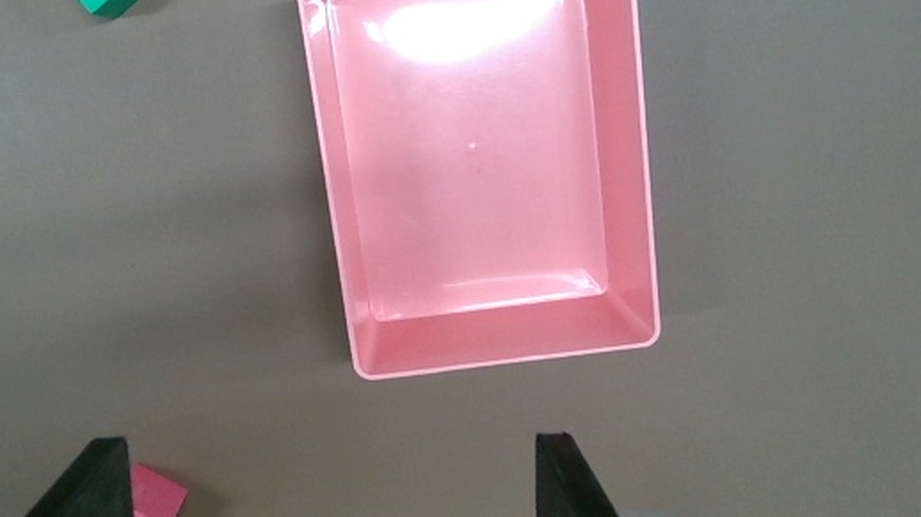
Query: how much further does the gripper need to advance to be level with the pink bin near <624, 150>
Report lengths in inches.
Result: That'd be 15.3in.
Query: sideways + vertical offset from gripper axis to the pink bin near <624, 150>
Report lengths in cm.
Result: Move the gripper 20.9cm to the right and 5.0cm up.
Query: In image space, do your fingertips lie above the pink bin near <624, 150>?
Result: No.
